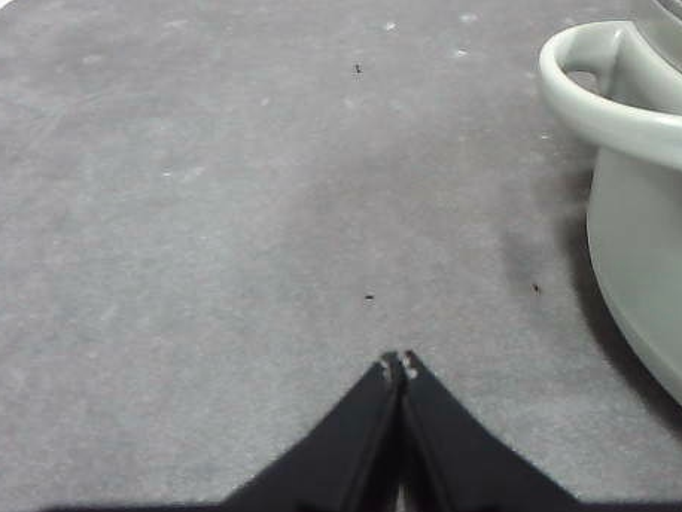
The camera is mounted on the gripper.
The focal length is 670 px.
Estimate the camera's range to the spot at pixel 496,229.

I'd say 12.8 inches.

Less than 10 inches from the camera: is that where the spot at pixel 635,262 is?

Yes

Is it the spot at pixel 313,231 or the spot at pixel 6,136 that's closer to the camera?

That would be the spot at pixel 313,231.

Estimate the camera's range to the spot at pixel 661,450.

About 8.7 inches from the camera.

